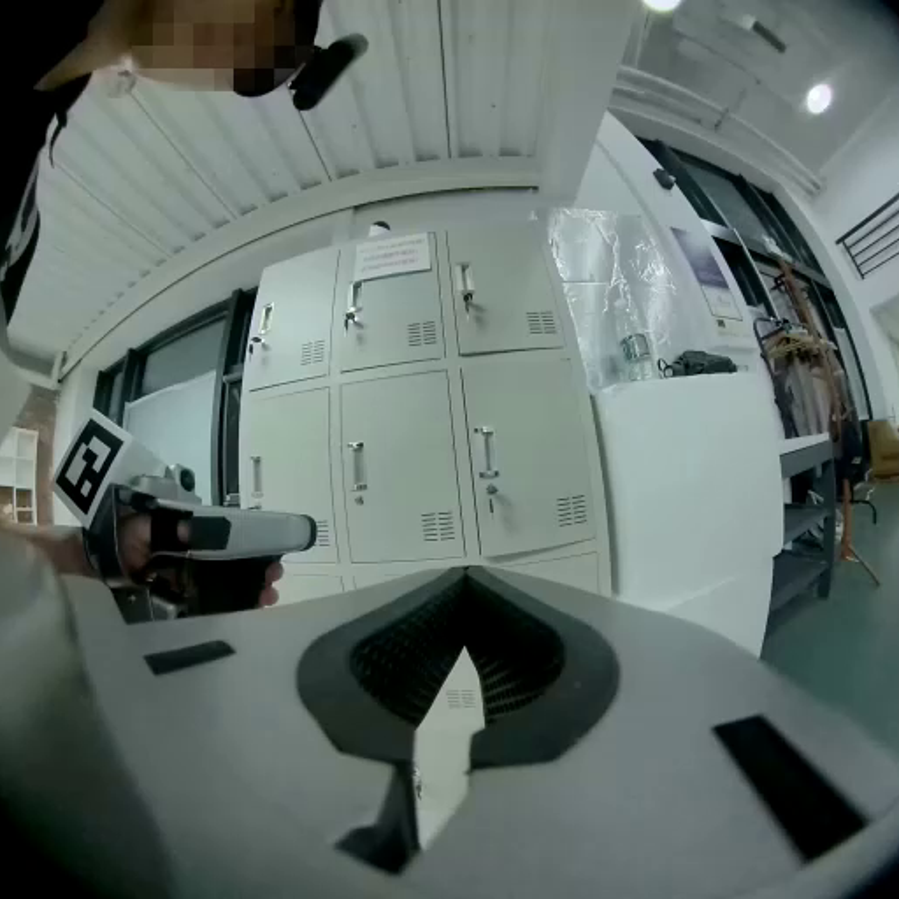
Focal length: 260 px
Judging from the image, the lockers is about 40.8 cm long.
